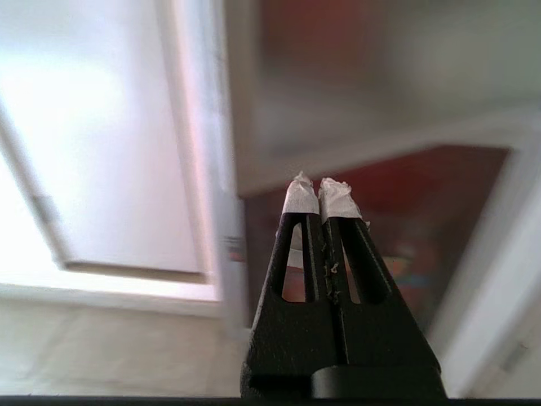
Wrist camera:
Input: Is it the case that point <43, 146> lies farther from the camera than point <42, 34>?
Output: Yes
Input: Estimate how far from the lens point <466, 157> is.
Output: 67.6 centimeters
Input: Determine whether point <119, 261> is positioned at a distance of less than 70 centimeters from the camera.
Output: No
